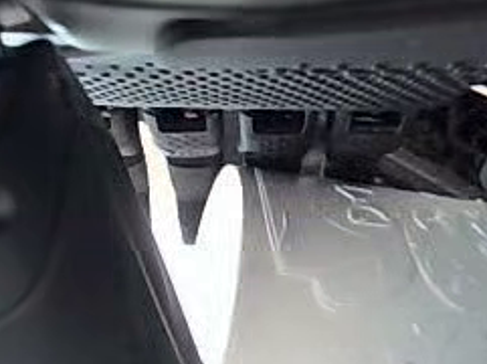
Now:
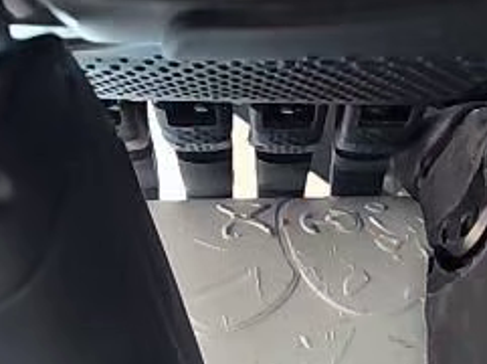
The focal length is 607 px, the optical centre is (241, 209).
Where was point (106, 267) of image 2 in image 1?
on the gripper
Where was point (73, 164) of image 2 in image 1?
on the gripper
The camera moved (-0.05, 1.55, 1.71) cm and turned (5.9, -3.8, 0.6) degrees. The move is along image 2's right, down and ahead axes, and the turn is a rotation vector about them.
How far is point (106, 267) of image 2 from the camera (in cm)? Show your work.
Match in image 1: it moves with the camera, so can't triangulate
Estimated depth ≈ 6.4 cm
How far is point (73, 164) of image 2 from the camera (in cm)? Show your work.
Match in image 1: it moves with the camera, so can't triangulate
Estimated depth ≈ 6.1 cm
